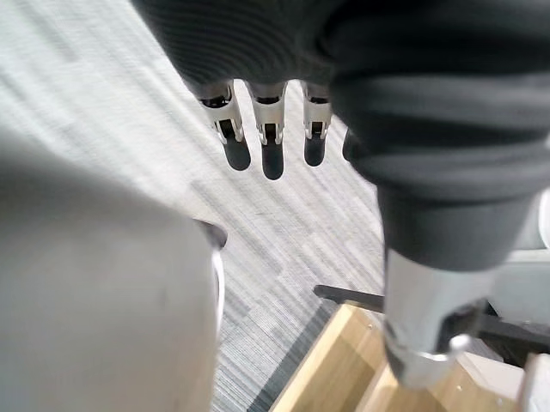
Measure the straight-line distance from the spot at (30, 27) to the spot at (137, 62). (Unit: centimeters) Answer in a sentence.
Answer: The direct distance between the spot at (30, 27) and the spot at (137, 62) works out to 18.7 centimeters.
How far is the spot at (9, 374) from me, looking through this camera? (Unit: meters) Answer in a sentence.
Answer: From the lens, the spot at (9, 374) is about 0.127 meters away.
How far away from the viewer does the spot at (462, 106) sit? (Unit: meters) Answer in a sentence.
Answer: In camera coordinates, the spot at (462, 106) has a depth of 0.041 meters.
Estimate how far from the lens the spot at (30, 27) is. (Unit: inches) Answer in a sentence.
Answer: The distance between the lens and the spot at (30, 27) is 18.7 inches.
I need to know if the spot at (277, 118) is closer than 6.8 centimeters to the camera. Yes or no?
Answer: no
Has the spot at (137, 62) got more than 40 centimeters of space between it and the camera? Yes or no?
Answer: yes
